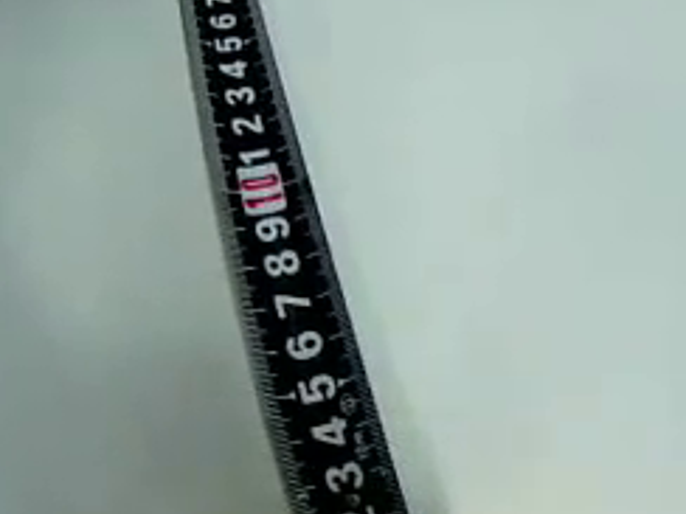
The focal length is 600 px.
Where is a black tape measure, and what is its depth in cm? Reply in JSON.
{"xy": [341, 487], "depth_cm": 11.6}
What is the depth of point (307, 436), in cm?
12.0
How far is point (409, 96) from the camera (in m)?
0.161
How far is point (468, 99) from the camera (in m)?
0.160
